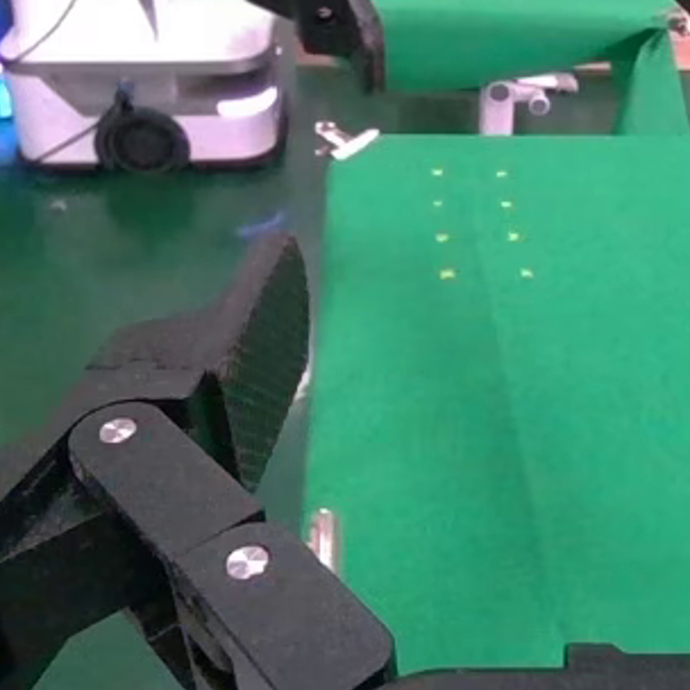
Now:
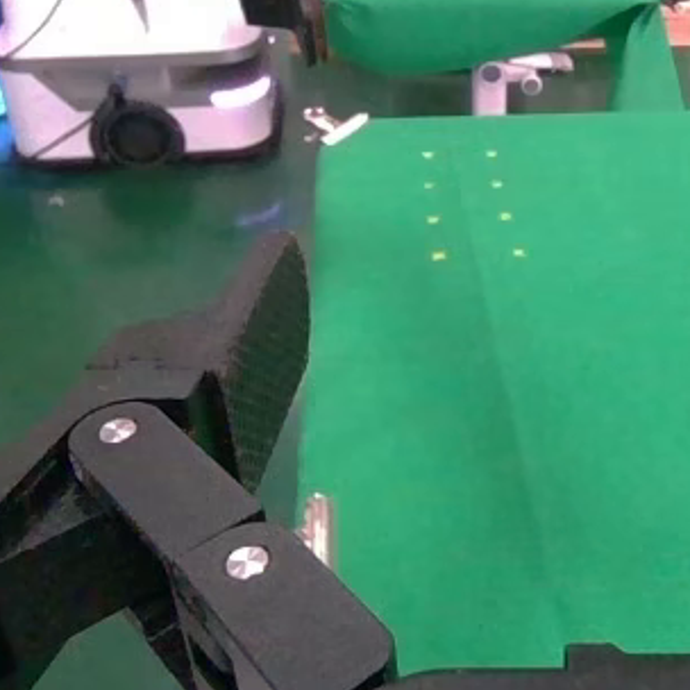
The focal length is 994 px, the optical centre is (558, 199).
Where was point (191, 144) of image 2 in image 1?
[196, 152]
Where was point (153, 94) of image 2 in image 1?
[159, 101]
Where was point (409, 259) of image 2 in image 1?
[418, 276]
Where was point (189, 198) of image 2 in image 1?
[192, 205]
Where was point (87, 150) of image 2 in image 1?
[92, 156]
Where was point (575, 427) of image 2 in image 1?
[579, 447]
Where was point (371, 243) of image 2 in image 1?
[379, 258]
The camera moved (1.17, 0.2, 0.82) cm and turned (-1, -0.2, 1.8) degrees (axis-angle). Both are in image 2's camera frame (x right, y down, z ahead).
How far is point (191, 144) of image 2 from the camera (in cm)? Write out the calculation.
In image 1: (196, 152)
Lens distortion: small
Without the rotation = (196, 152) rotated by (1, 0.2, -1.8) degrees = (198, 146)
Shift in x = 198 − 191 = 7 px, too small to triangulate
Depth ≈ 212.1 cm
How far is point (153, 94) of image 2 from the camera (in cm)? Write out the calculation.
In image 1: (159, 101)
Lens distortion: small
Without the rotation = (159, 101) rotated by (1, 0.2, -1.8) degrees = (159, 96)
Shift in x = 159 − 153 = 6 px, too small to triangulate
Depth ≈ 205.4 cm
